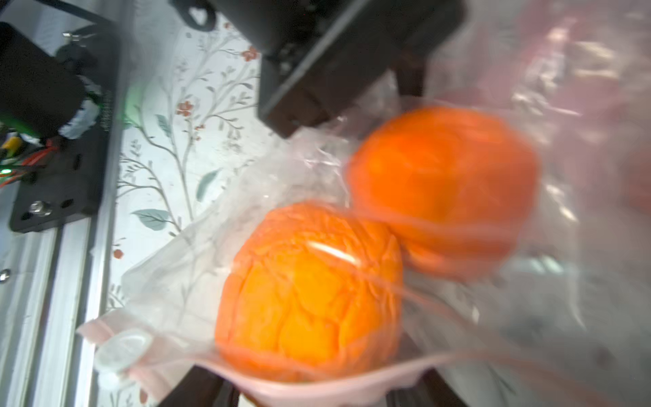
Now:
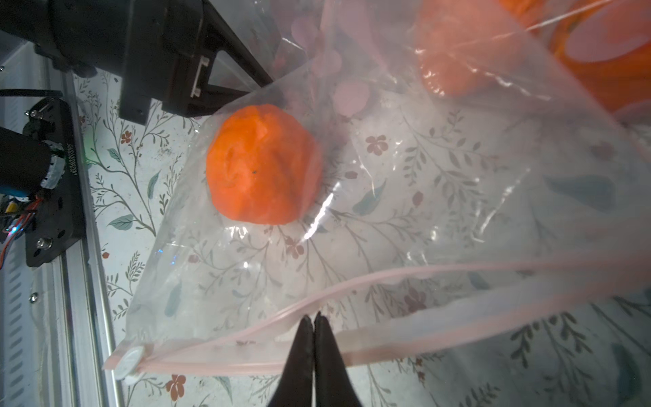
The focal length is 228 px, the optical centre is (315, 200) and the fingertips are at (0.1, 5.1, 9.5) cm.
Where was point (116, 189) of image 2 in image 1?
[155, 170]
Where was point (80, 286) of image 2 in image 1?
[71, 283]
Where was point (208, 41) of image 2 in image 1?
[418, 47]
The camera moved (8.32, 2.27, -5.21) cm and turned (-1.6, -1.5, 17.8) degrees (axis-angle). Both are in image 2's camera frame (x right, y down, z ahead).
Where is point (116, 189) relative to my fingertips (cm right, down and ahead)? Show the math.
Same point in image 1: (155, 170)
Lens distortion: small
With the camera's turn undone = (155, 170) rotated by (1.6, 1.5, -17.8) degrees = (161, 213)
Shift in x = 161 - 116 = 45 px
Pixels from centre = 161 - 315 = -154 px
Depth = (focal length × move right - pixels from centre × move ahead) / shift = (228 × 8.32 - (-154) × (-5.21)) / 45 = (1896.96 - 802.34) / 45 = 1094.62 / 45 = 24.3 cm
Right of the camera ≈ -21.2 cm
Down from the camera ≈ -1.0 cm
Offset = (right, down, depth) - fingertips = (-21.2, -1.0, 24.3) - (0.1, 5.1, 9.5) = (-21.3, -6.1, 14.8) cm
Would the fingertips close on that exact spot? no
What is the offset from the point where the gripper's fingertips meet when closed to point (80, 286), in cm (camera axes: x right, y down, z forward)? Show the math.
Same point in image 1: (71, 283)
Lens distortion: small
With the camera's turn undone = (71, 283) rotated by (1.6, 1.5, -17.8) degrees = (121, 341)
Shift in y = 341 - 286 = 55 px
Pixels from centre = 341 - 200 = 141 px
Depth = (focal length × move down - pixels from centre × move ahead) / shift = (228 × 2.27 - 141 × (-5.21)) / 55 = (517.56 - (-734.61)) / 55 = 1252.17 / 55 = 22.8 cm
Right of the camera ≈ -23.5 cm
Down from the camera ≈ 8.1 cm
Offset = (right, down, depth) - fingertips = (-23.5, 8.1, 22.8) - (0.1, 5.1, 9.5) = (-23.6, 3.0, 13.3) cm
Would the fingertips close on that exact spot? no
